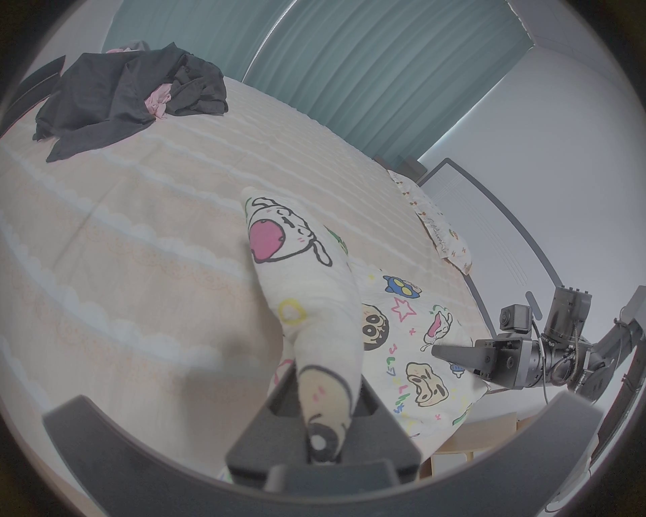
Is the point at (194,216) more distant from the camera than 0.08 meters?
Yes
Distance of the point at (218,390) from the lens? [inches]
3.3 inches
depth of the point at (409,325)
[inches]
6.7 inches
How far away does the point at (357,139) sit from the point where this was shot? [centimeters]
132.6 centimeters
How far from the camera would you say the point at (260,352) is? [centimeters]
11.6 centimeters
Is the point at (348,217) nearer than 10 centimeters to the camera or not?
No
